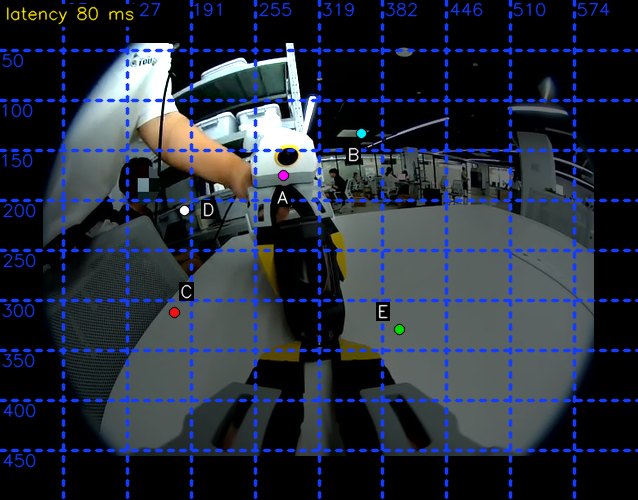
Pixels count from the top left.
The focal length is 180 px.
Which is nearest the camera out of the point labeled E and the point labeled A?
The point labeled E.
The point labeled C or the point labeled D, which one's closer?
The point labeled C.
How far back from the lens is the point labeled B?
4465 mm.
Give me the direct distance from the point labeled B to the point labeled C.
5846 mm.
